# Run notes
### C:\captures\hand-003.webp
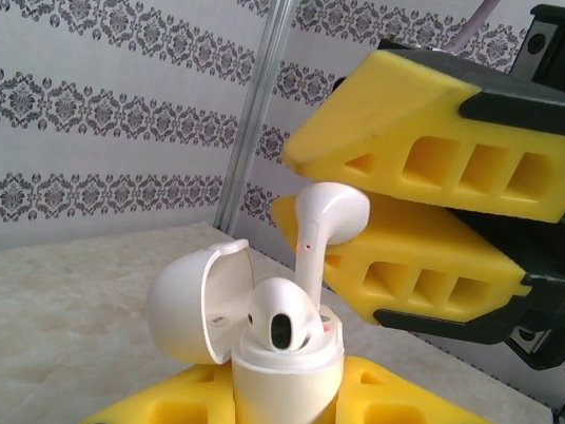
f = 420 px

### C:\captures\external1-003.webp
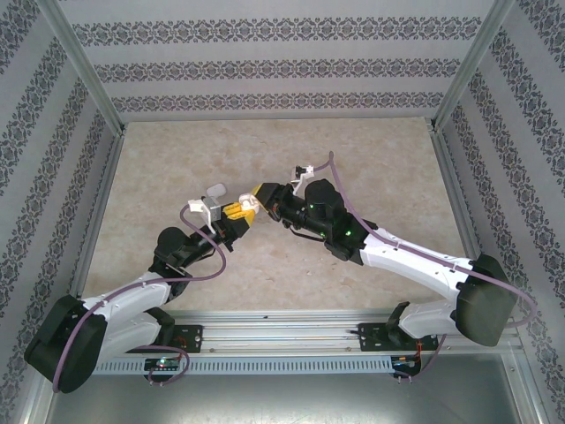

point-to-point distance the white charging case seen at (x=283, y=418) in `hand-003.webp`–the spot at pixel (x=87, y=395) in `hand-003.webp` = 37.9 cm
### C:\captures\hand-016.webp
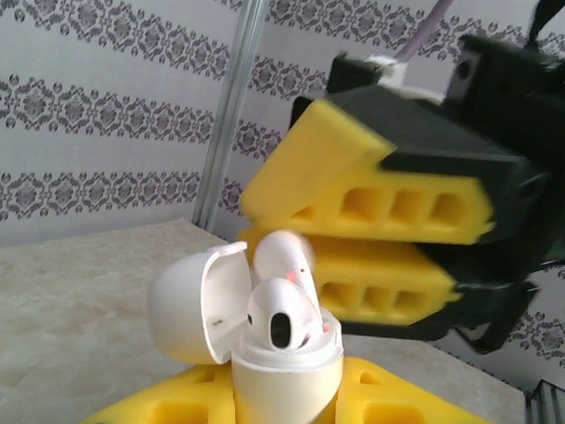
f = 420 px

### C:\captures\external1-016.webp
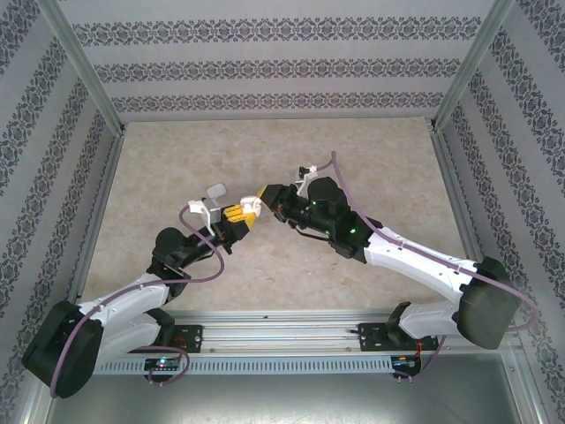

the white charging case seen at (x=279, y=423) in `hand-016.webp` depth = 6.9 cm
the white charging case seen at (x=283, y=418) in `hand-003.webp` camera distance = 6.8 cm
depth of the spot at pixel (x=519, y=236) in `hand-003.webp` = 12.4 cm
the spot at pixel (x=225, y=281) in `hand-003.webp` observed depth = 8.9 cm
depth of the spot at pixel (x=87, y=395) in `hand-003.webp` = 37.3 cm
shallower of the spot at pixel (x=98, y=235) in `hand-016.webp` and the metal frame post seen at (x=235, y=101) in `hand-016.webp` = the spot at pixel (x=98, y=235) in `hand-016.webp`
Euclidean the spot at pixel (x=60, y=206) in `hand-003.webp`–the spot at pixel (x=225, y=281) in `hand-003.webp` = 63.3 cm
